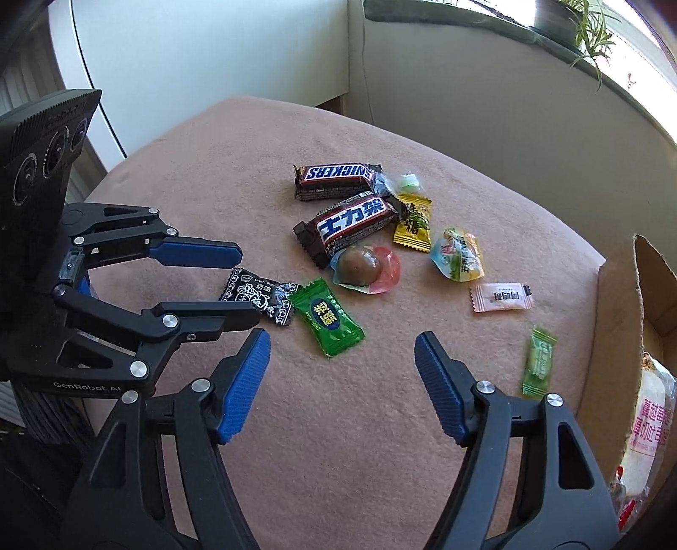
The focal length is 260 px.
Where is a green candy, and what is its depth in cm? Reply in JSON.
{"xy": [332, 325], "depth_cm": 14.7}
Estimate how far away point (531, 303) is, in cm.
14.7
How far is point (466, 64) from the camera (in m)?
0.40
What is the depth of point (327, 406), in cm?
12.6
